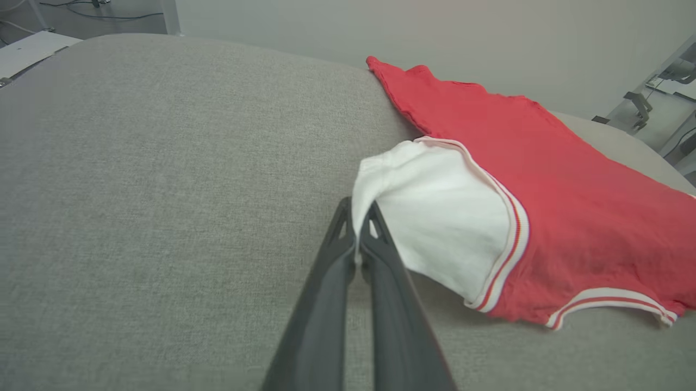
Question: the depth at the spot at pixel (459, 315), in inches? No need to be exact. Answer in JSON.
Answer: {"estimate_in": 7}

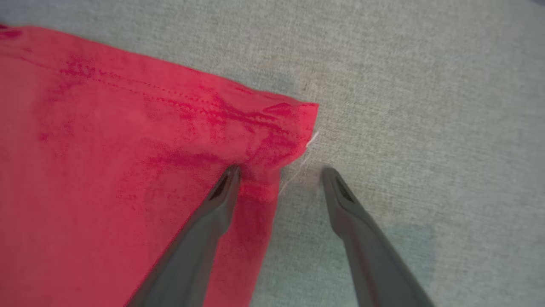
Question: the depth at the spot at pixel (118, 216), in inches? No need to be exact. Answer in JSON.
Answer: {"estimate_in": 4}

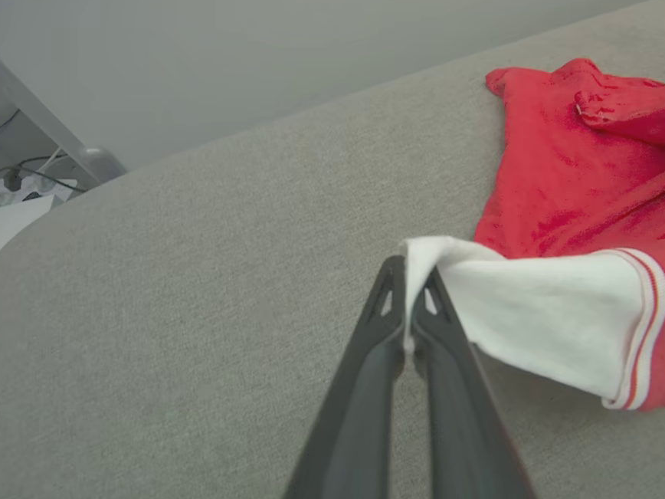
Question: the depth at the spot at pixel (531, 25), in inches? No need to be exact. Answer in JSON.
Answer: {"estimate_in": 23}

